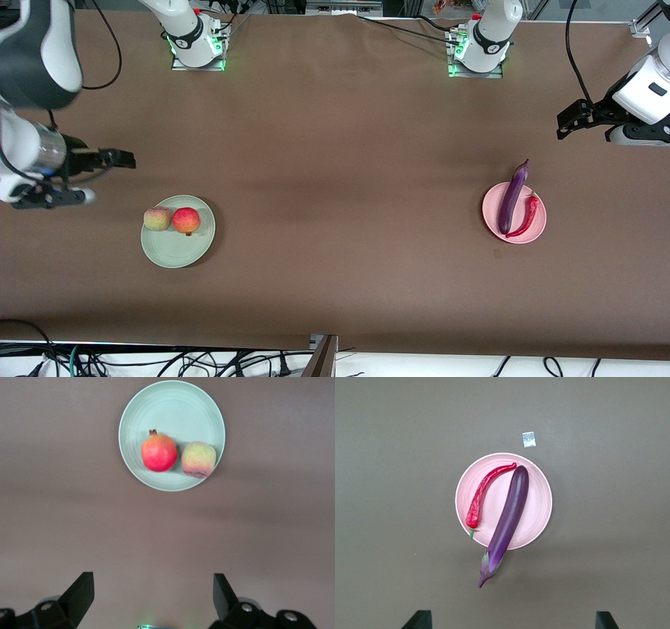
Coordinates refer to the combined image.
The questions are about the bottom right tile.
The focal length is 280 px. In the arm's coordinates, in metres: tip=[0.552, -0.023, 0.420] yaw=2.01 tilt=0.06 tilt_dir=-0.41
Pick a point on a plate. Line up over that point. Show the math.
Plate: pixel (537, 505)
Where the gripper would land: (535, 517)
Offset right in the image: about 0.004 m
Offset up in the image: about 0.025 m
Image right, in the arm's axes = (cos(yaw), sin(yaw)) = (cos(2.01), sin(2.01)) = (-0.425, 0.905)
Image up, in the arm's axes = (-sin(yaw), cos(yaw)) = (-0.905, -0.425)
Move = offset right * image right + offset up * image up = 0.004 * (-0.425, 0.905) + 0.025 * (-0.905, -0.425) = (-0.024, -0.007) m
New position = tip + move = (0.552, -0.023) + (-0.024, -0.007) = (0.528, -0.030) m
Length of the move = sqrt((-0.024)^2 + (-0.007)^2) = 0.025 m
Lined up to begin with (within 0.02 m)? 0.025 >= 0.02, so no
